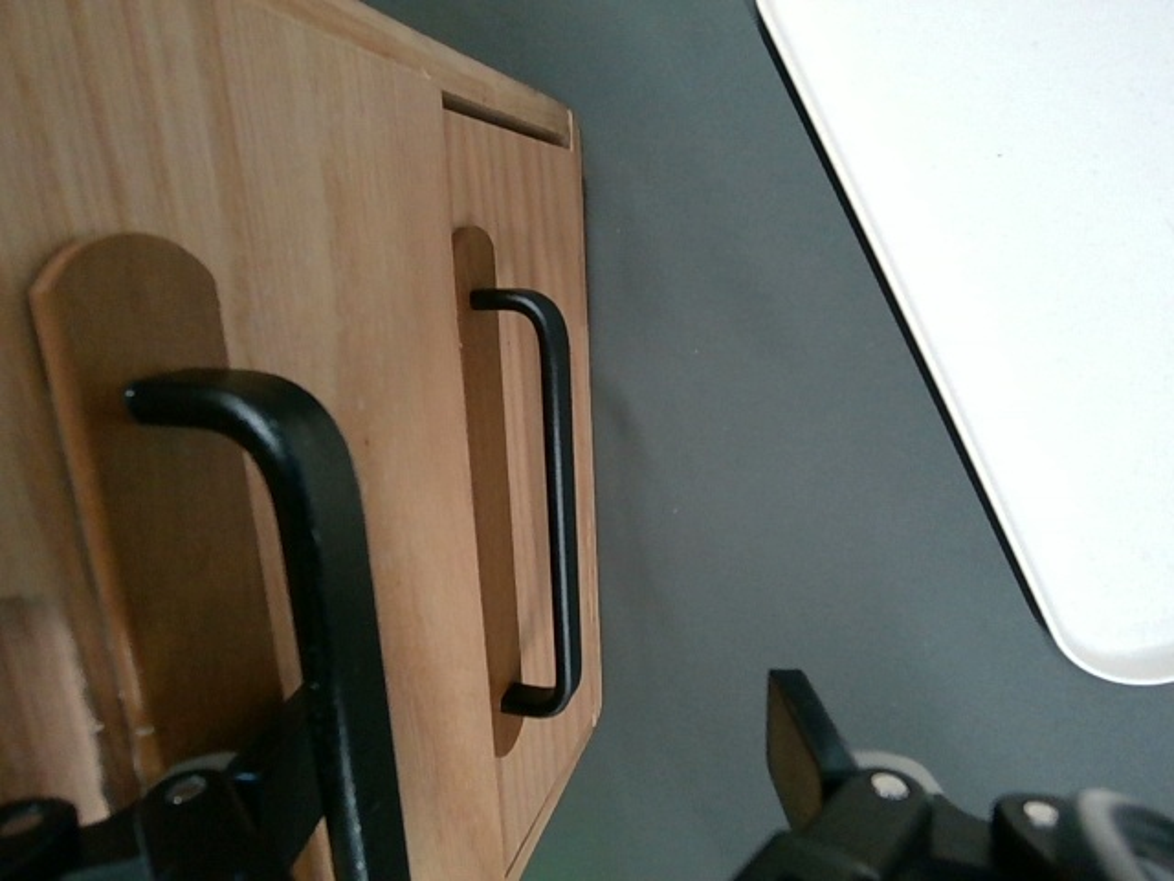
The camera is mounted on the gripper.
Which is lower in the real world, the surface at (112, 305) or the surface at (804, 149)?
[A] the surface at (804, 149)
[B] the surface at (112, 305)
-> A
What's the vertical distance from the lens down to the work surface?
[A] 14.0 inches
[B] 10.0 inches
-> A
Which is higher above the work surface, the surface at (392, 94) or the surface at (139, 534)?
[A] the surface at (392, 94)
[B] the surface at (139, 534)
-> B
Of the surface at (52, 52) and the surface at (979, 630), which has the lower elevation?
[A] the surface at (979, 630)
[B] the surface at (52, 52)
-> A
